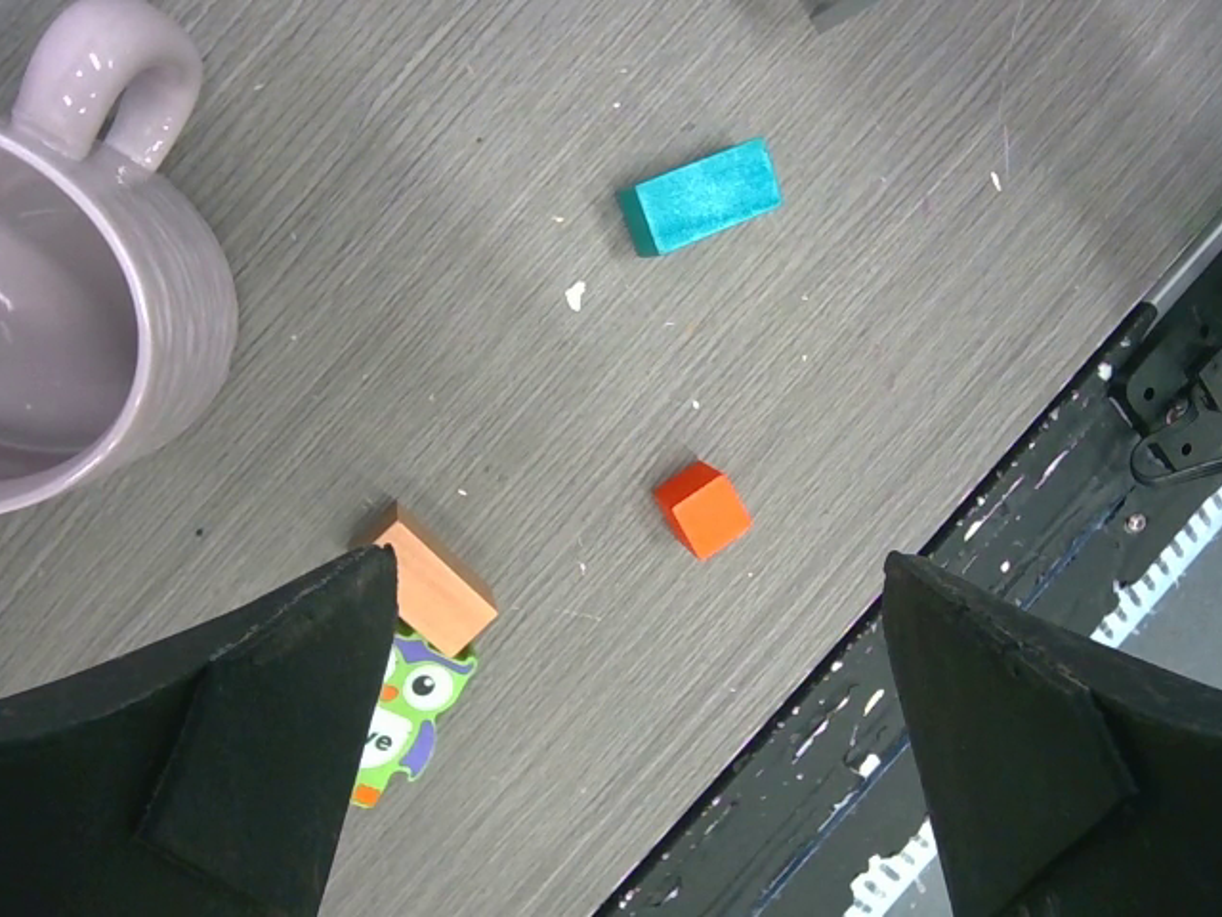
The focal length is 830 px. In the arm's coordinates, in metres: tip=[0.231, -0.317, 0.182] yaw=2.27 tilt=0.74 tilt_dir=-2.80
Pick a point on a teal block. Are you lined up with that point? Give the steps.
Teal block: at (715, 191)
Spot straight below the gripper: (506, 432)
Offset right in the picture ~ 0.069 m
Offset up in the picture ~ 0.084 m
Picture right, in the arm's axes = (cos(yaw), sin(yaw)) = (cos(2.27), sin(2.27)) = (-0.644, 0.765)
Picture up, in the arm's axes = (-sin(yaw), cos(yaw)) = (-0.765, -0.644)
Move = offset right * picture right + offset up * picture up = 0.069 * (-0.644, 0.765) + 0.084 * (-0.765, -0.644) = (-0.109, -0.001) m
New position = tip + move = (0.231, -0.317) + (-0.109, -0.001) = (0.122, -0.318) m
Distance to move = sqrt((-0.109)**2 + (-0.001)**2) = 0.109 m
Lined up (within 0.02 m)? 0.109 >= 0.02, so no
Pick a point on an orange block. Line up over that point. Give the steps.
Orange block: at (699, 497)
Spot straight below the gripper: (506, 432)
Offset right in the picture ~ 0.067 m
Offset up in the picture ~ -0.024 m
Picture right, in the arm's axes = (cos(yaw), sin(yaw)) = (cos(2.27), sin(2.27)) = (-0.644, 0.765)
Picture up, in the arm's axes = (-sin(yaw), cos(yaw)) = (-0.765, -0.644)
Move = offset right * picture right + offset up * picture up = 0.067 * (-0.644, 0.765) + (-0.024) * (-0.765, -0.644) = (-0.025, 0.067) m
New position = tip + move = (0.231, -0.317) + (-0.025, 0.067) = (0.206, -0.250) m
Distance to move = sqrt((-0.025)**2 + 0.067**2) = 0.072 m
Lined up to begin with (within 0.02 m)? 0.072 >= 0.02, so no
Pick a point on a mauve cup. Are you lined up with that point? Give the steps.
Mauve cup: at (41, 287)
Spot straight below the gripper: (506, 432)
Offset right in the picture ~ -0.141 m
Offset up in the picture ~ 0.052 m
Picture right, in the arm's axes = (cos(yaw), sin(yaw)) = (cos(2.27), sin(2.27)) = (-0.644, 0.765)
Picture up, in the arm's axes = (-sin(yaw), cos(yaw)) = (-0.765, -0.644)
Move = offset right * picture right + offset up * picture up = -0.141 * (-0.644, 0.765) + 0.052 * (-0.765, -0.644) = (0.051, -0.141) m
New position = tip + move = (0.231, -0.317) + (0.051, -0.141) = (0.282, -0.458) m
Distance to move = sqrt(0.051**2 + (-0.141)**2) = 0.150 m
Lined up (within 0.02 m)? 0.150 >= 0.02, so no
